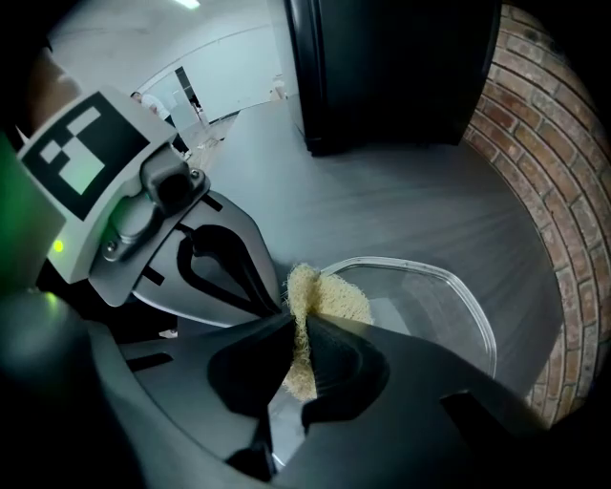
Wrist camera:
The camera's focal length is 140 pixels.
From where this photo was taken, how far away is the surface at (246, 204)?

In camera coordinates, the surface at (246, 204) has a depth of 8.4 inches.

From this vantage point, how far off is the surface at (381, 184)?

The surface at (381, 184) is at a depth of 7.9 inches.

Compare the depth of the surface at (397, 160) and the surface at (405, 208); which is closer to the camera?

Looking at the surface at (397, 160) and the surface at (405, 208), what sits nearer the lens is the surface at (405, 208).

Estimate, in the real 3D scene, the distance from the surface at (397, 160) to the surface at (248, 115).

The actual distance between the surface at (397, 160) and the surface at (248, 115) is close to 24.9 inches.

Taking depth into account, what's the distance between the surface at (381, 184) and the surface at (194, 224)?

Measured point to point, the surface at (381, 184) and the surface at (194, 224) are 9.4 inches apart.

